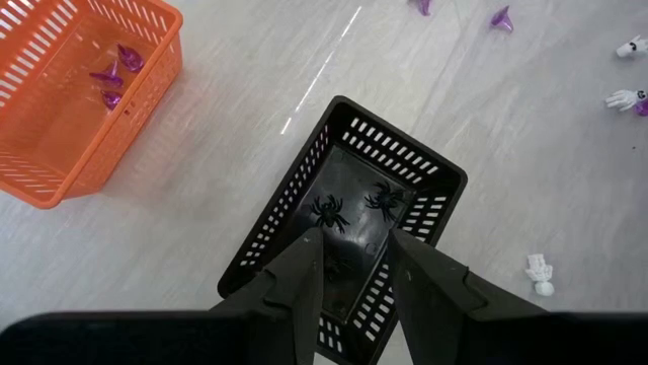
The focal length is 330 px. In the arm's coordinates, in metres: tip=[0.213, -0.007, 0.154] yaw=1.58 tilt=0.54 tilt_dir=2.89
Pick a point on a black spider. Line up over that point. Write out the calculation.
Black spider: pixel (327, 211)
Spot straight below the gripper: (310, 243)
Gap right in the picture ≈ 0.013 m
Gap up in the picture ≈ 0.025 m
Picture right, in the arm's axes = (cos(yaw), sin(yaw)) = (cos(1.58), sin(1.58)) = (-0.009, 1.000)
Picture up, in the arm's axes = (-sin(yaw), cos(yaw)) = (-1.000, -0.009)
Move = gap right × picture right + gap up × picture up = 0.013 × (-0.009, 1.000) + 0.025 × (-1.000, -0.009) = (-0.025, 0.013) m
Target = tip + move = (0.213, -0.007) + (-0.025, 0.013) = (0.188, 0.006) m
Length of the move = √((-0.025)² + 0.013²) = 0.028 m
Lined up before moving (within 0.02 m)? 0.028 ≥ 0.02, so no
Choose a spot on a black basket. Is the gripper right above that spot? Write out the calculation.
Black basket: pixel (358, 153)
Spot straight below the gripper: (310, 243)
Gap right in the picture ≈ 0.039 m
Gap up in the picture ≈ 0.073 m
Picture right, in the arm's axes = (cos(yaw), sin(yaw)) = (cos(1.58), sin(1.58)) = (-0.009, 1.000)
Picture up, in the arm's axes = (-sin(yaw), cos(yaw)) = (-1.000, -0.009)
Move = gap right × picture right + gap up × picture up = 0.039 × (-0.009, 1.000) + 0.073 × (-1.000, -0.009) = (-0.073, 0.038) m
Target = tip + move = (0.213, -0.007) + (-0.073, 0.038) = (0.140, 0.031) m
Length of the move = √((-0.073)² + 0.038²) = 0.082 m
Lined up (within 0.02 m)? 0.082 ≥ 0.02, so no
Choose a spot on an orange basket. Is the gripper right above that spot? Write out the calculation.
Orange basket: pixel (66, 138)
Spot straight below the gripper: (310, 243)
Gap right in the picture ≈ -0.190 m
Gap up in the picture ≈ 0.080 m
Picture right, in the arm's axes = (cos(yaw), sin(yaw)) = (cos(1.58), sin(1.58)) = (-0.009, 1.000)
Picture up, in the arm's axes = (-sin(yaw), cos(yaw)) = (-1.000, -0.009)
Move = gap right × picture right + gap up × picture up = -0.190 × (-0.009, 1.000) + 0.080 × (-1.000, -0.009) = (-0.078, -0.191) m
Target = tip + move = (0.213, -0.007) + (-0.078, -0.191) = (0.135, -0.198) m
Length of the move = √((-0.078)² + (-0.191)²) = 0.206 m
Lined up (within 0.02 m)? 0.206 ≥ 0.02, so no
